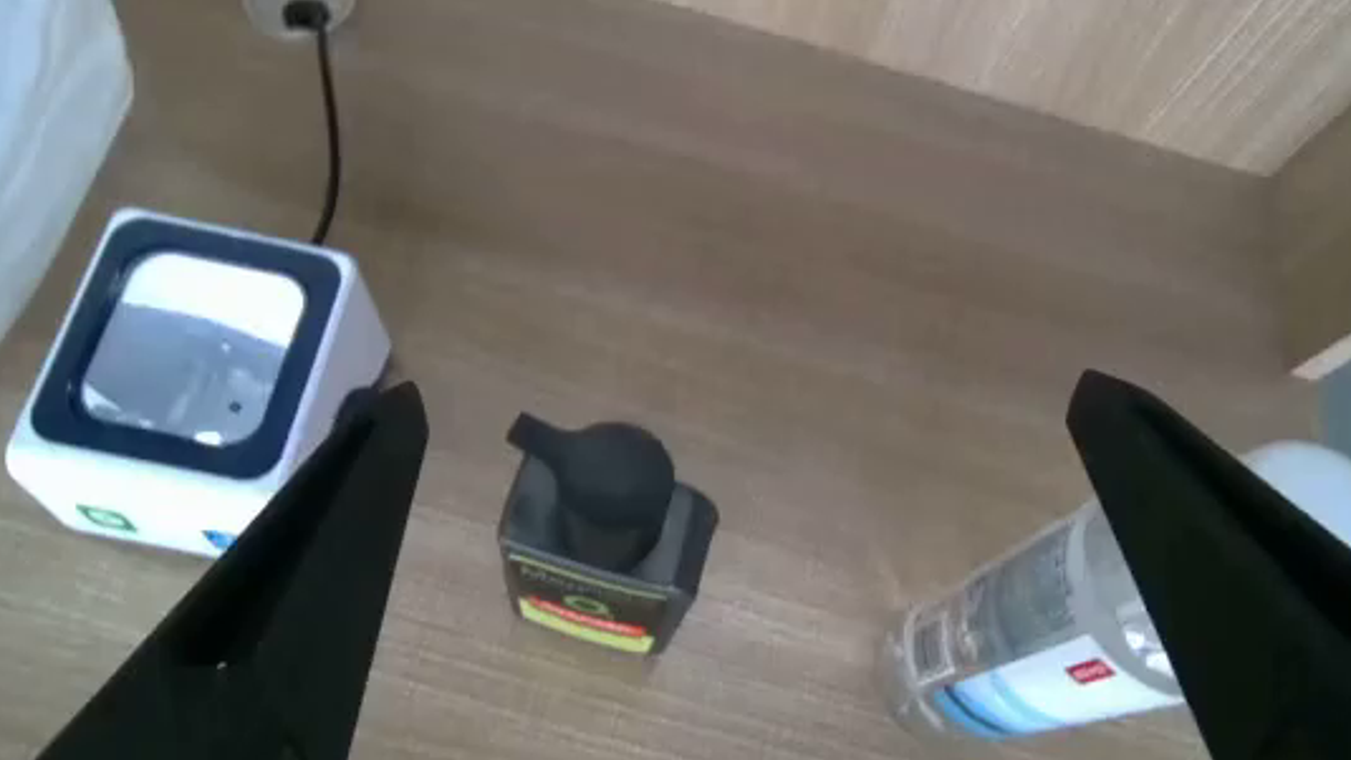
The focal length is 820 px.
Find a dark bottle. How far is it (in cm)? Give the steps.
Position in the image: (607, 534)
Edges: (500, 527), (707, 544)
Size in pixels = √((707 - 500)² + (544 - 527)²) = 208 px
Physical size ≈ 6.3 cm
Distance from the camera = focal length · physical size / size in pixels = 820 · 6.3 / 208 = 24.8 cm
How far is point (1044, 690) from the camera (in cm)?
23.5
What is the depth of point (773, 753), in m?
0.326
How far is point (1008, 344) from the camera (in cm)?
43.2
